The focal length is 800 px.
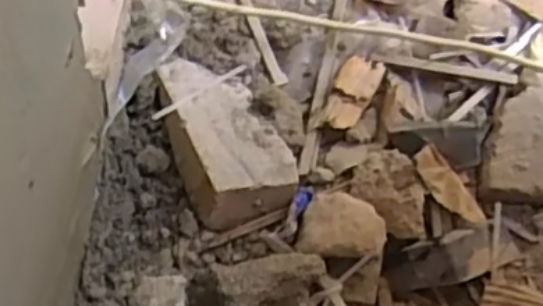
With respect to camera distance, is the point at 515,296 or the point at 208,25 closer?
the point at 515,296

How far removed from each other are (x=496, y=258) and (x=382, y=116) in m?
0.146

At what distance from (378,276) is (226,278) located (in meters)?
0.128

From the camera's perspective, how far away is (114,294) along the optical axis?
0.609m

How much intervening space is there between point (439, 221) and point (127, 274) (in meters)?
0.251

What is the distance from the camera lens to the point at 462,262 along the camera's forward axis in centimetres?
60.4

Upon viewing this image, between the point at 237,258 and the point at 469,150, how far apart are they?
21.5cm

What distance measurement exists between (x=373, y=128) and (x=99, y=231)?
0.241m

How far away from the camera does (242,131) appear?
24.91 inches

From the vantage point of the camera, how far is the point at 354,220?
1.990ft

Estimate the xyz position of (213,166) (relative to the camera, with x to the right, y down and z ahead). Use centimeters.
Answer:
(-4.4, 1.0, 59.9)

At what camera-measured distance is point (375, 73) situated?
689 millimetres

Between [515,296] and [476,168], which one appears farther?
[476,168]

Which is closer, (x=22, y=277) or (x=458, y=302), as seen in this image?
(x=22, y=277)

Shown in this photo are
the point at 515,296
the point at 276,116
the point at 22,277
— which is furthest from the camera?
the point at 276,116

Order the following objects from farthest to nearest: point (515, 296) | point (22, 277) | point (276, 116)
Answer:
point (276, 116), point (515, 296), point (22, 277)

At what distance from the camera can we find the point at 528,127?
25.92 inches

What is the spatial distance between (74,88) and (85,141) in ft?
0.215

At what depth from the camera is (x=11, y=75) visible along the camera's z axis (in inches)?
15.08

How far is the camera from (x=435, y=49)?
2.286ft

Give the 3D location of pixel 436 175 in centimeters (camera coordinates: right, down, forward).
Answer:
(13.0, 1.9, 64.3)

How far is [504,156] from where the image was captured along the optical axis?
0.648 m

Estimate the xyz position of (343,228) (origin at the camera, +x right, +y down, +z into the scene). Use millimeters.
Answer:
(53, 57, 602)
